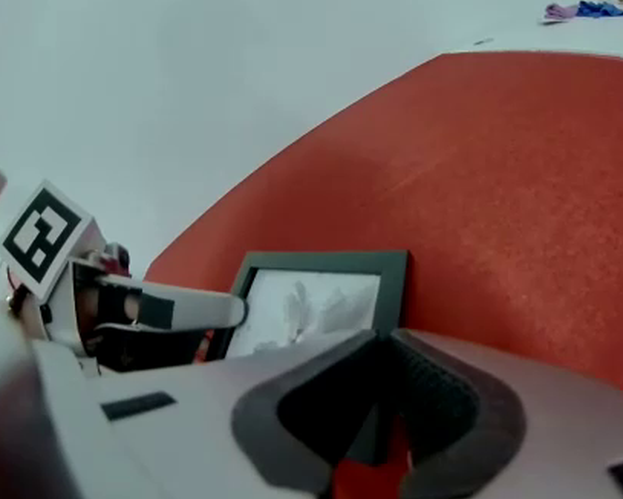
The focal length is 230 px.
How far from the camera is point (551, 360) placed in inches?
2.68

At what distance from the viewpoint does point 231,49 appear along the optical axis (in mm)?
472

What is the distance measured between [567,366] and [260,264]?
21.9 cm

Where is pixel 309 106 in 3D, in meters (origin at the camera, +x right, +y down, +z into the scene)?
(-0.022, -0.388, 0.572)

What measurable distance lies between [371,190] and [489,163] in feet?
0.417

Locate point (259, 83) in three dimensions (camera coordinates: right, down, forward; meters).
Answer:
(-0.160, -0.422, 0.529)

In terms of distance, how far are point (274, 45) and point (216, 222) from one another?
466 mm

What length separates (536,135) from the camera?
13.0 centimetres

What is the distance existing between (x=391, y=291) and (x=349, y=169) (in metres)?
0.223

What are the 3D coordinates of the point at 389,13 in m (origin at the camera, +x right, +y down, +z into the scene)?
(0.164, -0.633, 0.406)

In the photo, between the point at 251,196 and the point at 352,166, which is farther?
the point at 251,196

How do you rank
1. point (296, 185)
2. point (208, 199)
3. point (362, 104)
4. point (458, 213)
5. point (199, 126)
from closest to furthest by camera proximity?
point (458, 213)
point (296, 185)
point (362, 104)
point (199, 126)
point (208, 199)

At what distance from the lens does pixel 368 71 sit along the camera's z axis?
511 mm

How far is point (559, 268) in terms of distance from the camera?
82 mm

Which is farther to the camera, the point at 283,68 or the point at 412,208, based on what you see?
the point at 283,68

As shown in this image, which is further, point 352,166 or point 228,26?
point 228,26

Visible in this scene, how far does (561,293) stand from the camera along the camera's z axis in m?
0.077

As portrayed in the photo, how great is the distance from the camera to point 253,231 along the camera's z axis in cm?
37.8

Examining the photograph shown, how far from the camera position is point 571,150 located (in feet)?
0.324

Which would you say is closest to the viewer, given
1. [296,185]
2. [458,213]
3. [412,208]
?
[458,213]

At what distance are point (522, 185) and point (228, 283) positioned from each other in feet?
1.145

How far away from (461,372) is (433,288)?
0.262ft

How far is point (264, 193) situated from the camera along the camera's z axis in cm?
47.1
